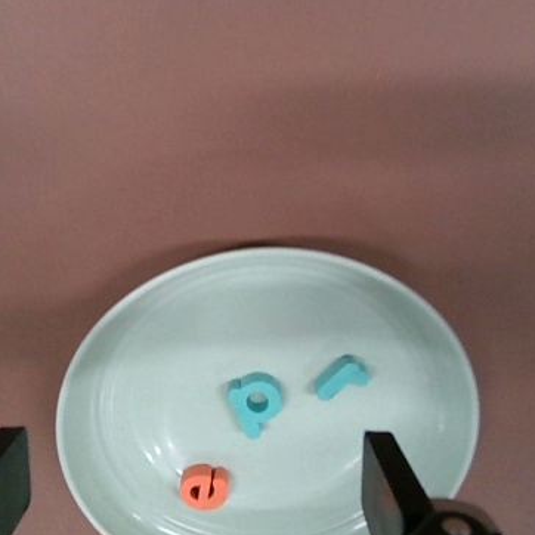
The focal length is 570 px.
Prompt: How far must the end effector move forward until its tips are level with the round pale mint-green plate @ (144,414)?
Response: 12.1 centimeters forward.

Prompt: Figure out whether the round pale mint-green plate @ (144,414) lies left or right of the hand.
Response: Left, as far as I can tell.

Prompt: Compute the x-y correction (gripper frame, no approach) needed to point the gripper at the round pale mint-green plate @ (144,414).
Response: It's 3.6 centimeters left and 4.5 centimeters down in the gripper's frame.

